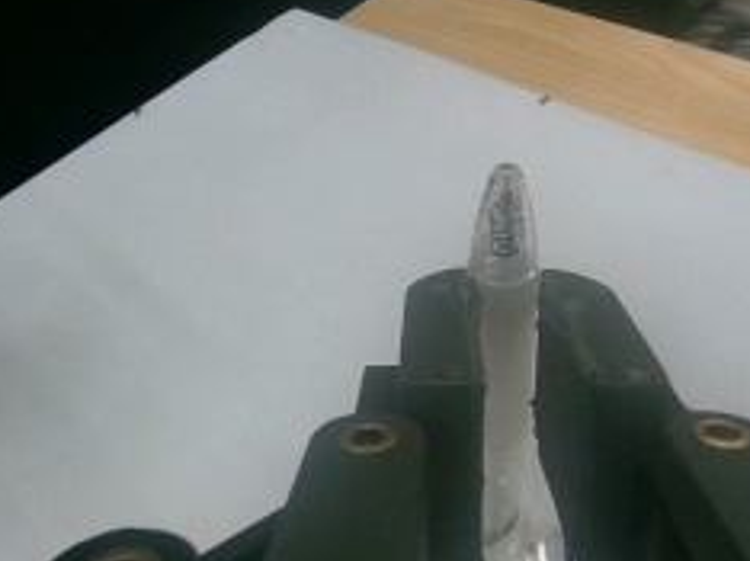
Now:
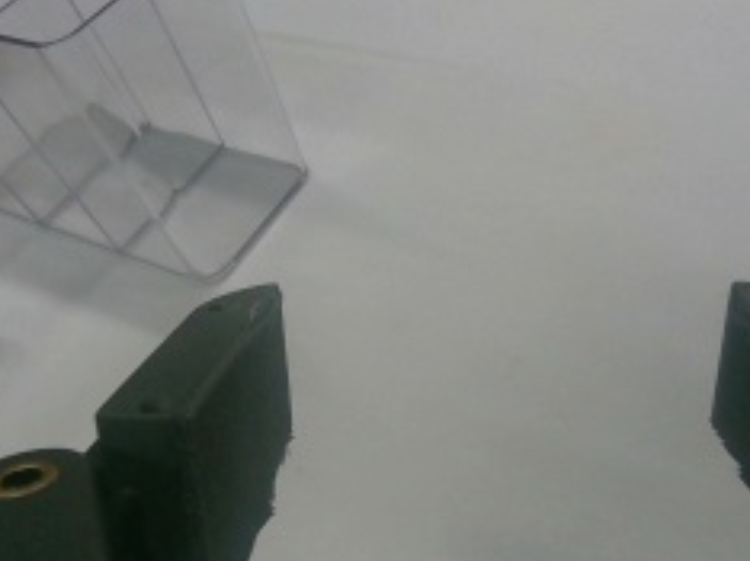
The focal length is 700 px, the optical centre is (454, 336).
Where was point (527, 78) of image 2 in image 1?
out of view
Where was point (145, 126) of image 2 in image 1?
out of view
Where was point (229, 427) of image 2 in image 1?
on the gripper
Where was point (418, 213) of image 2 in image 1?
out of view
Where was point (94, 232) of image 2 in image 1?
out of view
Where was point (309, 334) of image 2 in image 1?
out of view
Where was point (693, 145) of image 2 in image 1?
out of view
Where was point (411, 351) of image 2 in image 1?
out of view
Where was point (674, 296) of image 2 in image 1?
out of view
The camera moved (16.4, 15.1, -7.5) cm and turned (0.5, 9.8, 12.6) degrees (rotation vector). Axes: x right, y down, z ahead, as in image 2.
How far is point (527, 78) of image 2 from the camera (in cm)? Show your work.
Same point in image 1: out of view, so can't triangulate
Estimated depth ≈ 26.4 cm
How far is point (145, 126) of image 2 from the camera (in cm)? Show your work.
Same point in image 1: out of view, so can't triangulate
Estimated depth ≈ 18.5 cm
